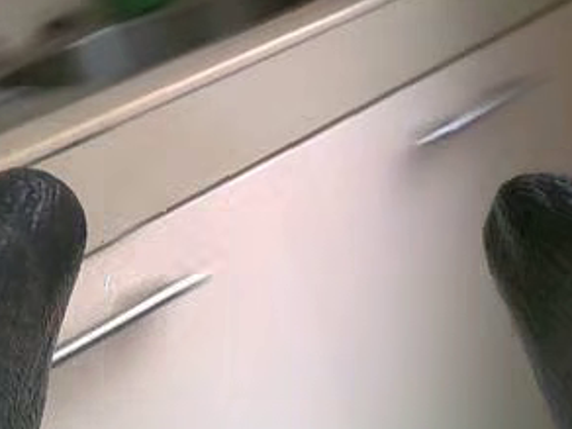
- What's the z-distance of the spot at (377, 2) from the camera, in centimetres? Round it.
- 65 centimetres.
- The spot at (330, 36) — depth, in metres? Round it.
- 0.62 metres.
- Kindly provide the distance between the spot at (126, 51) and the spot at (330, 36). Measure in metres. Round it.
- 0.44 metres.
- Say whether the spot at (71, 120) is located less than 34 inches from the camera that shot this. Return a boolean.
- True
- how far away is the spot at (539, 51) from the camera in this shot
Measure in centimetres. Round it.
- 80 centimetres.
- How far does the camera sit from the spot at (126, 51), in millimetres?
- 986 millimetres.
